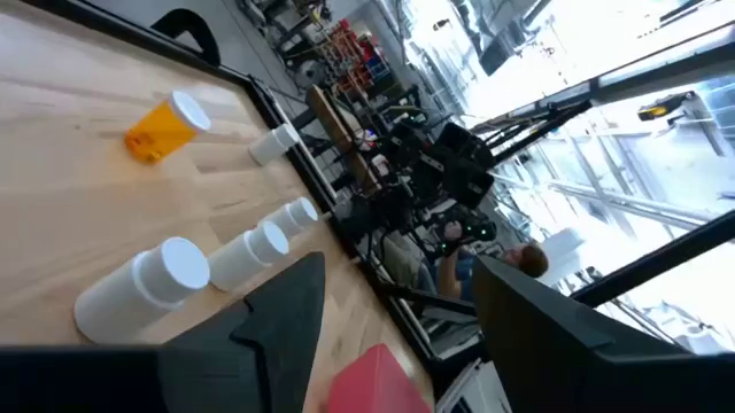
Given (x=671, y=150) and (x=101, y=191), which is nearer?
(x=101, y=191)

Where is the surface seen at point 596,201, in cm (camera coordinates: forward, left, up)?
(460.1, -282.4, 10.7)

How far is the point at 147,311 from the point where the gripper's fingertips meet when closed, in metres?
0.174

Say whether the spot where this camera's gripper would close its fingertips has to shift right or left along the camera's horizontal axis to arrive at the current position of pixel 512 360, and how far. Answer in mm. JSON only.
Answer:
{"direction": "right", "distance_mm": 22}

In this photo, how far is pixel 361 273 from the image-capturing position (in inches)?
30.07

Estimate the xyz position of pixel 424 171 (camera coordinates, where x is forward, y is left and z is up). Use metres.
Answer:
(0.613, -0.090, 0.063)

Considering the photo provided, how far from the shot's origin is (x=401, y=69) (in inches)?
196.36

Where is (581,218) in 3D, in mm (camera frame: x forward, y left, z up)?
(4806, -2753, -112)

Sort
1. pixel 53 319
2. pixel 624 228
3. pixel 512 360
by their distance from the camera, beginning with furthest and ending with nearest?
pixel 624 228
pixel 53 319
pixel 512 360

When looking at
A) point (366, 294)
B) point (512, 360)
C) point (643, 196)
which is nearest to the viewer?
point (512, 360)

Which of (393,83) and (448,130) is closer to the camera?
(448,130)

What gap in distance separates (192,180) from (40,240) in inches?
7.36

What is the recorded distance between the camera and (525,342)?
0.254ft

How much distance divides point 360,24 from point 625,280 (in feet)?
16.726

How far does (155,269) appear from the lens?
0.203m

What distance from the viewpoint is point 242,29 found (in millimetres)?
4675

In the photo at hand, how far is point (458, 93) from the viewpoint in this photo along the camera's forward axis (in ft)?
16.088

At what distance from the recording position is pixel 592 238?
4.539 metres

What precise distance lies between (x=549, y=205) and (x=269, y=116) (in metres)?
4.888

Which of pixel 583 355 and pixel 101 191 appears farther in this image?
pixel 101 191

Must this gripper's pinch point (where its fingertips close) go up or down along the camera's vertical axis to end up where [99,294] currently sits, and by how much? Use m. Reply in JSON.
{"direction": "down", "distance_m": 0.030}

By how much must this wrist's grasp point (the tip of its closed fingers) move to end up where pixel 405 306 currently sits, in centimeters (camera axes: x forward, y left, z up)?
(72.6, -7.1, -19.9)

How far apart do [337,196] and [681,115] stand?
3711mm

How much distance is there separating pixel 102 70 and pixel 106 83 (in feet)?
0.053

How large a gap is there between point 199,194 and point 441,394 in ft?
2.071

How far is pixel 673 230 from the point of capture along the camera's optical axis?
378.8 cm

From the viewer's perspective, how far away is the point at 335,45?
196.81 inches
